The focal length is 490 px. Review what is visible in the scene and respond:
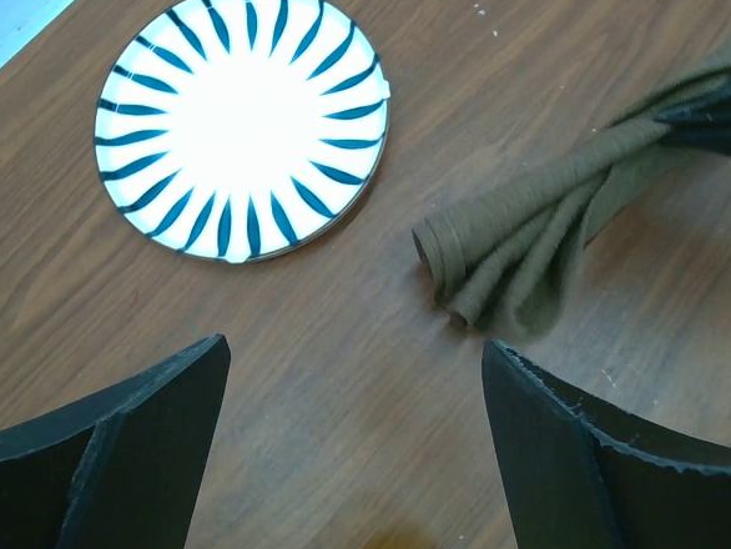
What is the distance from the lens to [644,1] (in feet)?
1.086

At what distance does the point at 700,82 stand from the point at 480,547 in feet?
0.913

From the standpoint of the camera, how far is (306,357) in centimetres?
30.7

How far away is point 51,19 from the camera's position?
374 mm

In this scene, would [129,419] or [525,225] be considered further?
[525,225]

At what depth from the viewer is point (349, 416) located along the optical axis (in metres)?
0.298

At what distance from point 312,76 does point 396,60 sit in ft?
0.197

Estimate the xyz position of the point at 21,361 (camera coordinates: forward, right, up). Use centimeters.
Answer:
(32.2, -22.5, -5.7)

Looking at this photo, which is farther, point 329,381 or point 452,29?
point 452,29

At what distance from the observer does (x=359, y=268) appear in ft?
1.033

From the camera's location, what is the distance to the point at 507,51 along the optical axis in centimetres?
33.3

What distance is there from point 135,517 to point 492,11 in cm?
36.6

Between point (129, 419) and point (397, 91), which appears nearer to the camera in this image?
point (129, 419)

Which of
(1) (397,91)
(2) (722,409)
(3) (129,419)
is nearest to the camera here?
(3) (129,419)

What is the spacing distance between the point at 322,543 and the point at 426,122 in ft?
0.896

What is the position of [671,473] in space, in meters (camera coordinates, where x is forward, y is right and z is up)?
(0.054, 0.035, -0.023)

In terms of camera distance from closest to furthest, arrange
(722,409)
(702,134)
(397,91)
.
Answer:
(702,134), (722,409), (397,91)

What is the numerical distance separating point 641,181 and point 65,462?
29.4 centimetres

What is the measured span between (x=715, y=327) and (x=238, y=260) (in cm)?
29.8

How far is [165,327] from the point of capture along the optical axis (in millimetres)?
319

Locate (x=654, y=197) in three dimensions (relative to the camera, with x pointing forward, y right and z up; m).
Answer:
(0.305, 0.186, 0.049)

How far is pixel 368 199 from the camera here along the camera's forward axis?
0.323m

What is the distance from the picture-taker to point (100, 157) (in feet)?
1.088
